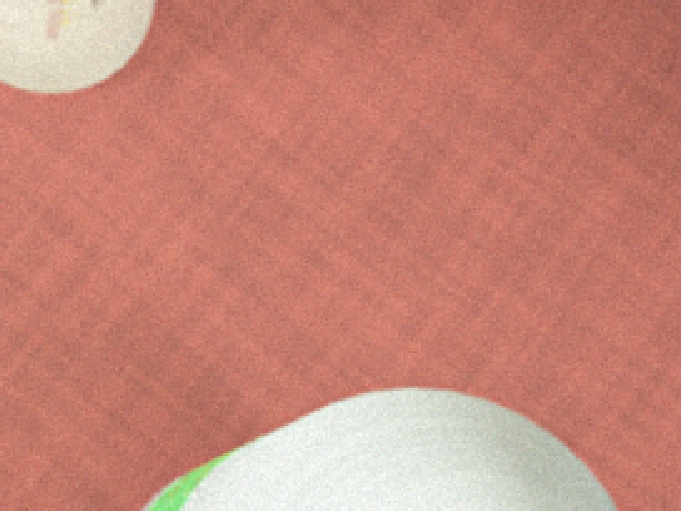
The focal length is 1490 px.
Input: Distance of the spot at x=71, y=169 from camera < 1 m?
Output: yes
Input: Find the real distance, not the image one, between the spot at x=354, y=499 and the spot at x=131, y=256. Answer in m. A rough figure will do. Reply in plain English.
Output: Roughly 0.28 m in a straight line.
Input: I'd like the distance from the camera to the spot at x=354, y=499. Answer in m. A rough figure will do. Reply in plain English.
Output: Roughly 0.25 m.
